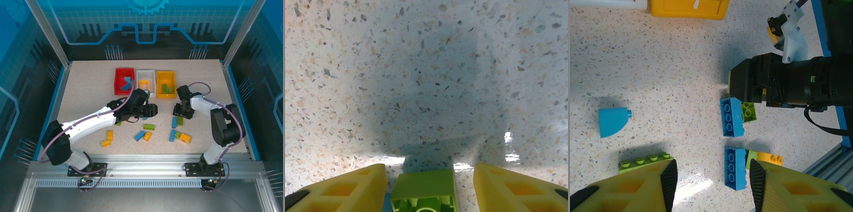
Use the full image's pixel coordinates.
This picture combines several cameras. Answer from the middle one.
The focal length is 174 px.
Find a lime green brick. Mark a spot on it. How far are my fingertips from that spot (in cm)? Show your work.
Where the fingertips would meet: at (429, 171), depth: about 9.3 cm
Lime green brick: at (424, 190), depth: about 8.6 cm
Ahead = object depth - fingertip depth = 8.6 - 9.3 = -0.7 cm
Right of the fingertips: about -0.3 cm
Down from the fingertips: about 0.7 cm
Straight-line distance = sqrt(ahead^2 + right^2 + down^2) = sqrt((-0.7)^2 + (-0.3)^2 + 0.7^2) = 1.0 cm
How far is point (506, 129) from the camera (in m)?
0.091
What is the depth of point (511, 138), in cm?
9.3
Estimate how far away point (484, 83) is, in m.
0.086
